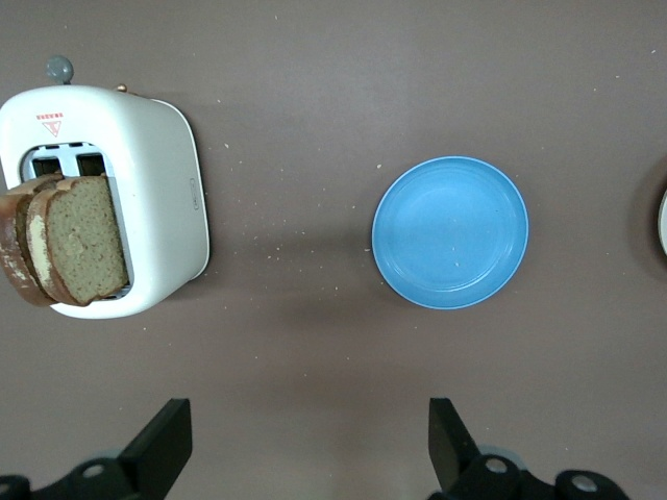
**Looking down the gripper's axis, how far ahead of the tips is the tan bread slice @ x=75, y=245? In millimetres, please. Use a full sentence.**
Counting only the direction the gripper points, the tan bread slice @ x=75, y=245 is ahead of the jaw tips by 178 millimetres.

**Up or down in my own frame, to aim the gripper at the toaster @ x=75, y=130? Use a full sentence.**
For pointing at the toaster @ x=75, y=130, the required vertical shift in the gripper's frame is up.

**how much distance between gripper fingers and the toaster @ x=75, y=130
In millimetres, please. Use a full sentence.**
Distance from the claw tips to the toaster @ x=75, y=130 is estimated at 342 millimetres.

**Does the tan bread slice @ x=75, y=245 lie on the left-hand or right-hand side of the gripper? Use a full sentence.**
Relative to the gripper, the tan bread slice @ x=75, y=245 is on the left.

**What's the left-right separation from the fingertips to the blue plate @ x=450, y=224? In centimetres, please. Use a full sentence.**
Relative to the jaws, the side-to-side position of the blue plate @ x=450, y=224 is 15.9 centimetres right.

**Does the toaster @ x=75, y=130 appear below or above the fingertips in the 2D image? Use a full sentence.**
In the 2D image, the toaster @ x=75, y=130 is above the fingertips.

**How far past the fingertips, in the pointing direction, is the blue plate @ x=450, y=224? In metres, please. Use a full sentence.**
Ignoring sideways offset, the blue plate @ x=450, y=224 is ahead of the fingertips along the tool axis by 0.373 metres.

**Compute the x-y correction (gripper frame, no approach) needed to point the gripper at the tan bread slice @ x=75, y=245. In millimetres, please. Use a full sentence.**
To line the gripper up with the tan bread slice @ x=75, y=245 in its own frame, it should move 210 millimetres left and 55 millimetres up.

